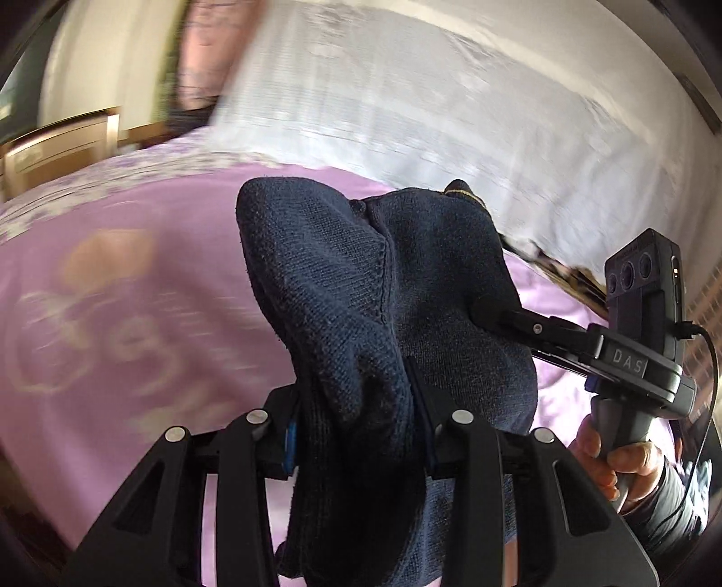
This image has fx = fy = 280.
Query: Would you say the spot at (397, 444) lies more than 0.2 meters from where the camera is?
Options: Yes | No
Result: No
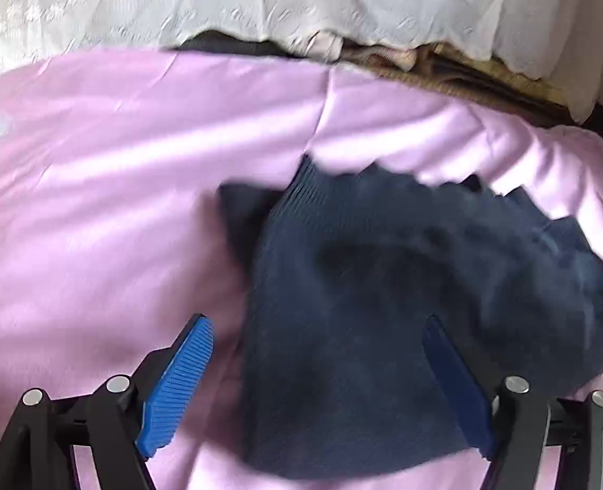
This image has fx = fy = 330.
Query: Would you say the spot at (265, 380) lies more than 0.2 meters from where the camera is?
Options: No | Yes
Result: No
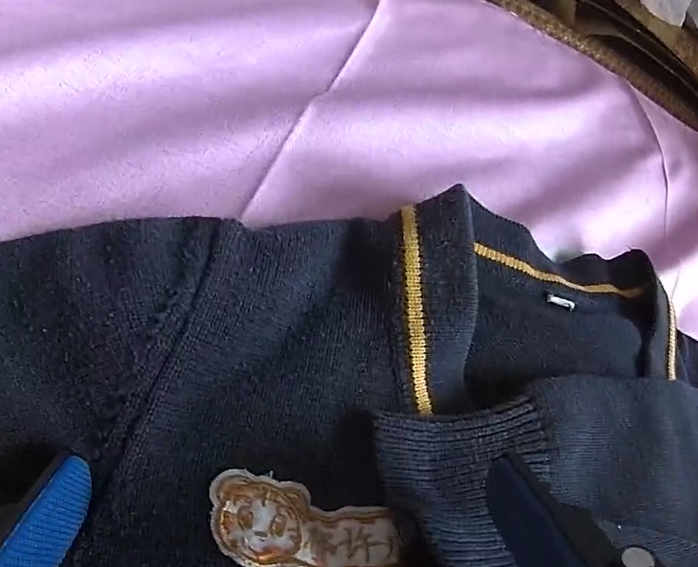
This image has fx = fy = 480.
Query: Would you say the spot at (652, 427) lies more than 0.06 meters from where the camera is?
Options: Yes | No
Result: Yes
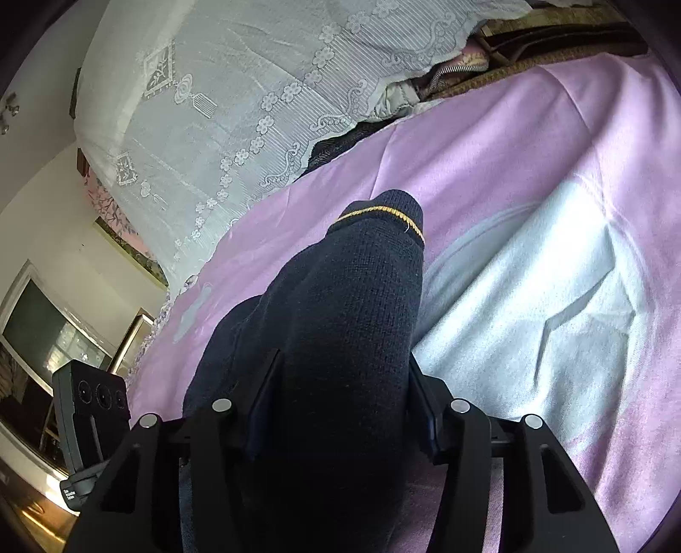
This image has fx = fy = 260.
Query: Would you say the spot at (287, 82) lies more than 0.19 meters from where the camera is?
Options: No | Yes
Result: Yes
